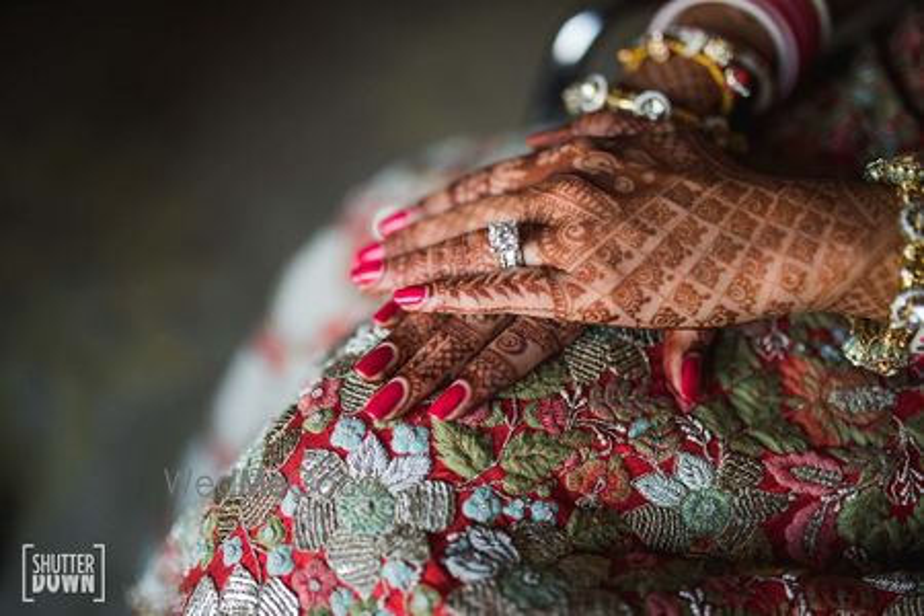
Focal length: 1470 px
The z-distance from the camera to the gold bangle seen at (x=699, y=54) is 0.539 metres.
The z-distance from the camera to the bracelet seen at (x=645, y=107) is 0.519 metres.
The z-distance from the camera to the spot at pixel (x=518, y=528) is 0.424 metres.
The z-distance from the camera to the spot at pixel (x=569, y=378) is 0.455 metres.
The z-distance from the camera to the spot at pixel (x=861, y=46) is 0.566 metres.
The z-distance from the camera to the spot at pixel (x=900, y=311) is 0.454 metres.
